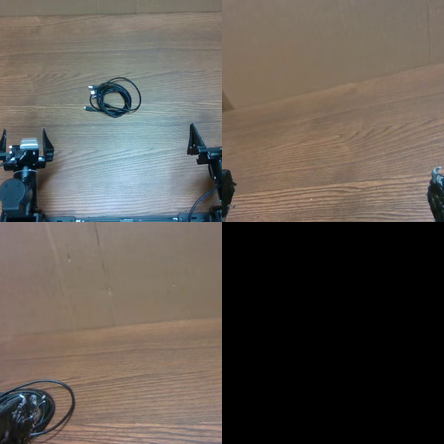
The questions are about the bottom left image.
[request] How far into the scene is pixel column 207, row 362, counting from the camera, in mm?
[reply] 389 mm.
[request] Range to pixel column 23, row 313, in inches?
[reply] 28.5 in.
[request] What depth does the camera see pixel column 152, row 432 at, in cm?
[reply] 28.2 cm.
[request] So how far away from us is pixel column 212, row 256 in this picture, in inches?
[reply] 19.9 in.
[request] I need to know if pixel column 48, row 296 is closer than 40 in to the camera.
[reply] Yep.
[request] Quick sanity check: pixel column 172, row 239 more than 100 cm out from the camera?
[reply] Nope.
